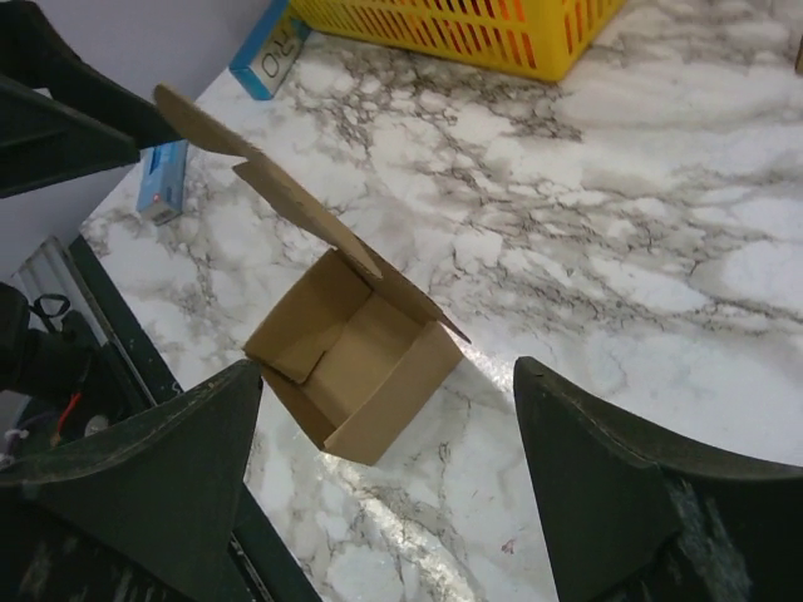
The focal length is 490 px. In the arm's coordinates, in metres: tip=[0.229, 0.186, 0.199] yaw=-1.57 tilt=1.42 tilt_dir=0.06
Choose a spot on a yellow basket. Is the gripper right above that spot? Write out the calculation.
Yellow basket: at (531, 38)
Spot straight below the gripper: (519, 479)
Gap right in the picture ≈ 0.065 m
Gap up in the picture ≈ 0.314 m
Picture right, in the arm's axes = (cos(yaw), sin(yaw)) = (cos(-1.57), sin(-1.57)) = (0.001, -1.000)
Picture up, in the arm's axes = (-sin(yaw), cos(yaw)) = (1.000, 0.001)
Move = gap right × picture right + gap up × picture up = 0.065 × (0.001, -1.000) + 0.314 × (1.000, 0.001) = (0.314, -0.065) m
Target = tip + move = (0.229, 0.186) + (0.314, -0.065) = (0.543, 0.121) m
Distance to move = √(0.314² + (-0.065)²) = 0.321 m
Lined up (within 0.02 m)? 0.321 ≥ 0.02, so no
